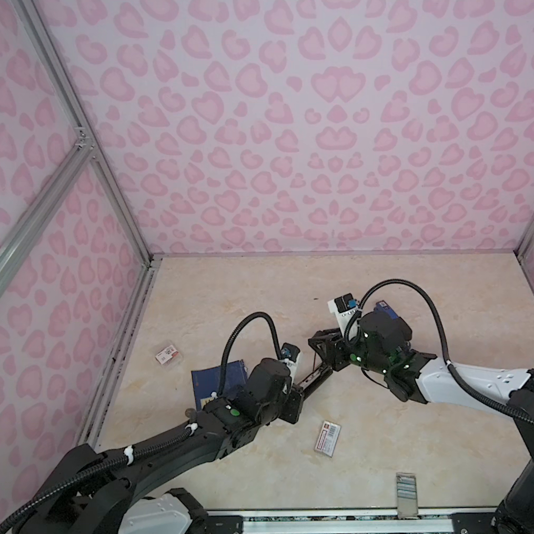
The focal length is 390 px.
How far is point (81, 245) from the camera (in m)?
0.95
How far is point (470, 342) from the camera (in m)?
1.04
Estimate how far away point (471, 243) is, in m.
1.25
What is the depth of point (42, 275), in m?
0.82
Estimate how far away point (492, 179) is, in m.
1.07
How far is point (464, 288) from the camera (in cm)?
116.0
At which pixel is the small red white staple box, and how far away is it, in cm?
(168, 353), 97.2 cm
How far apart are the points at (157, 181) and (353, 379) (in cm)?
73.4
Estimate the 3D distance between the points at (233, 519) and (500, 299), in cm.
88.5
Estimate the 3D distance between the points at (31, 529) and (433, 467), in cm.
70.3
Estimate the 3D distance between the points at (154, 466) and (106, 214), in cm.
79.9
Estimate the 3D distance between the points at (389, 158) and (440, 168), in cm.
14.3
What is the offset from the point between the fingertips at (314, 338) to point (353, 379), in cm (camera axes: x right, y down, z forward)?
9.6, 11.4, 9.7
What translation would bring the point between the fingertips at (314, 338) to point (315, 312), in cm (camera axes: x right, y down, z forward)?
0.5, -4.2, 21.8
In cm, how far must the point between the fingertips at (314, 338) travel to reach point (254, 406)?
25.4
